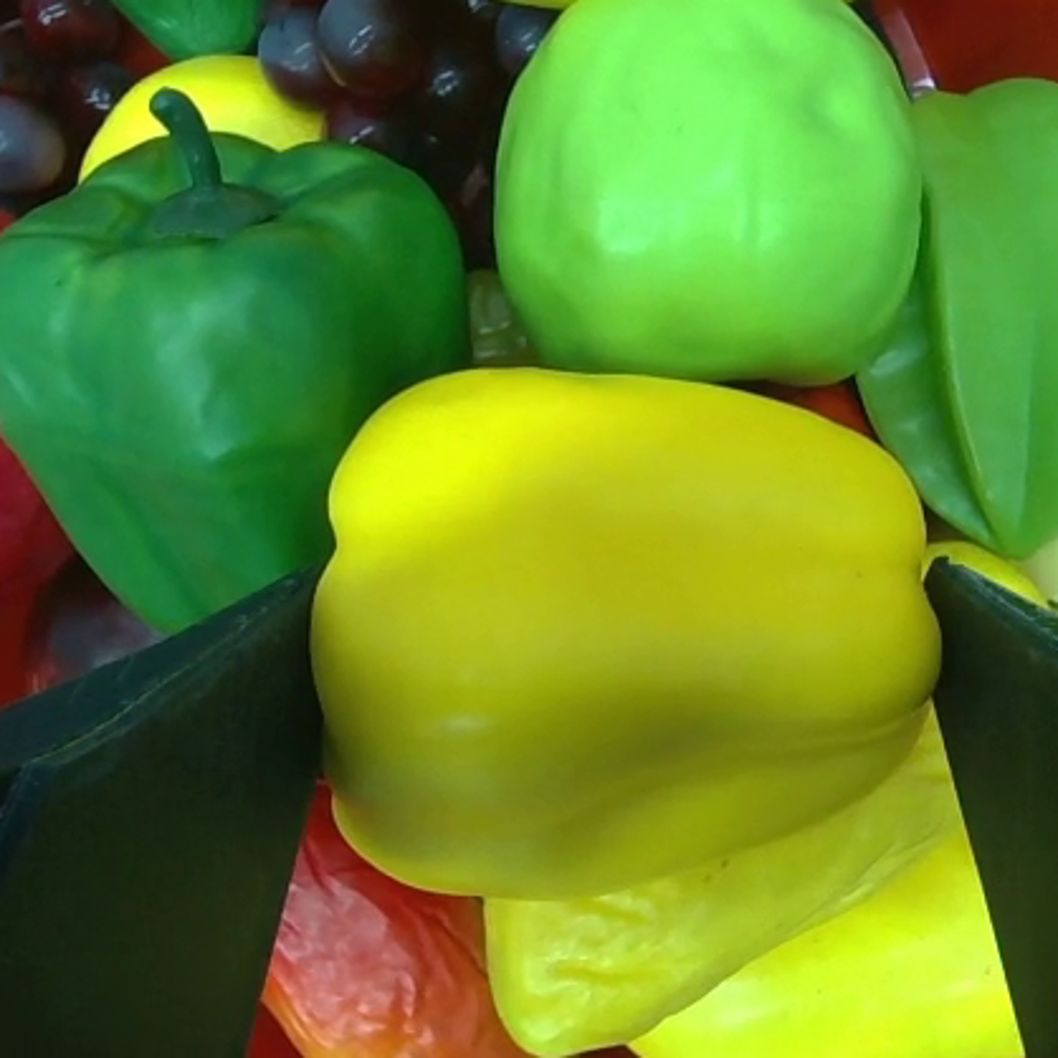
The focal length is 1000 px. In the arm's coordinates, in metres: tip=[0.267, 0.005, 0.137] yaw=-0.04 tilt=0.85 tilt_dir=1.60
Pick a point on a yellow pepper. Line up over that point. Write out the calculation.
Yellow pepper: pixel (621, 603)
Going straight down, the gripper lands at: (631, 586)
Offset right in the picture ≈ 0.001 m
Offset up in the picture ≈ 0.002 m
Picture right, in the arm's axes = (cos(yaw), sin(yaw)) = (cos(-0.04), sin(-0.04)) = (0.999, -0.040)
Picture up, in the arm's axes = (-sin(yaw), cos(yaw)) = (0.040, 0.999)
Move = offset right · picture right + offset up · picture up = 0.001 · (0.999, -0.040) + 0.002 · (0.040, 0.999) = (0.001, 0.002) m
Target = tip + move = (0.267, 0.005) + (0.001, 0.002) = (0.268, 0.007) m
Length of the move = √(0.001² + 0.002²) = 0.002 m
Lined up already (within 0.02 m)? 0.002 < 0.02, so yes
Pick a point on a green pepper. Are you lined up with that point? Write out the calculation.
Green pepper: pixel (191, 350)
Going straight down, the gripper lands at: (631, 586)
Offset right in the picture ≈ -0.062 m
Offset up in the picture ≈ 0.034 m
Picture right, in the arm's axes = (cos(yaw), sin(yaw)) = (cos(-0.04), sin(-0.04)) = (0.999, -0.040)
Picture up, in the arm's axes = (-sin(yaw), cos(yaw)) = (0.040, 0.999)
Move = offset right · picture right + offset up · picture up = -0.062 · (0.999, -0.040) + 0.034 · (0.040, 0.999) = (-0.061, 0.036) m
Target = tip + move = (0.267, 0.005) + (-0.061, 0.036) = (0.206, 0.041) m
Length of the move = √((-0.061)² + 0.036²) = 0.071 m
Lined up (within 0.02 m)? 0.071 ≥ 0.02, so no
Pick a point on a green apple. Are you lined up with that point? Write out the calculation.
Green apple: pixel (709, 173)
Going straight down, the gripper lands at: (631, 586)
Offset right in the picture ≈ 0.012 m
Offset up in the picture ≈ 0.062 m
Picture right, in the arm's axes = (cos(yaw), sin(yaw)) = (cos(-0.04), sin(-0.04)) = (0.999, -0.040)
Picture up, in the arm's axes = (-sin(yaw), cos(yaw)) = (0.040, 0.999)
Move = offset right · picture right + offset up · picture up = 0.012 · (0.999, -0.040) + 0.062 · (0.040, 0.999) = (0.014, 0.061) m
Target = tip + move = (0.267, 0.005) + (0.014, 0.061) = (0.281, 0.066) m
Length of the move = √(0.014² + 0.061²) = 0.063 m
Lined up (within 0.02 m)? 0.063 ≥ 0.02, so no
